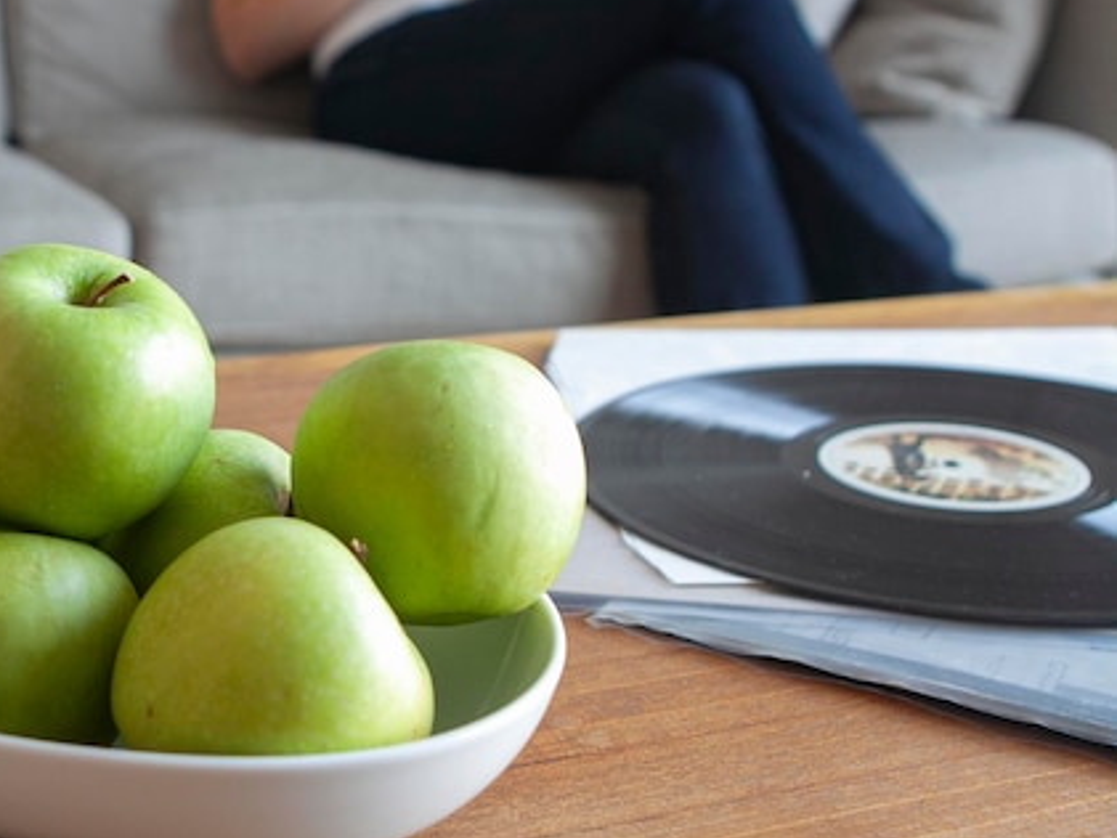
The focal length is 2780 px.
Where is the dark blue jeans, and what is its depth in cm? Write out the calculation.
Location: (661, 123)
Edge pixels: (386, 27), (969, 282)
Size in pixels = √((969 − 386)² + (282 − 27)²) = 636 px
True size ≈ 68.8 cm
Depth = focal length × true size / size in pixels = 2780 × 68.8 / 636 = 300.7 cm
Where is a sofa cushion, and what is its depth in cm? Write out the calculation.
Location: (362, 239)
Edge pixels: (54, 160), (643, 277)
Size in pixels = √((643 − 54)² + (277 − 160)²) = 601 px
True size ≈ 62.0 cm
Depth = focal length × true size / size in pixels = 2780 × 62.0 / 601 = 286.8 cm
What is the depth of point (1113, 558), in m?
1.70
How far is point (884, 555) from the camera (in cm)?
170.8
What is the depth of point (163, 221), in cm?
279.6
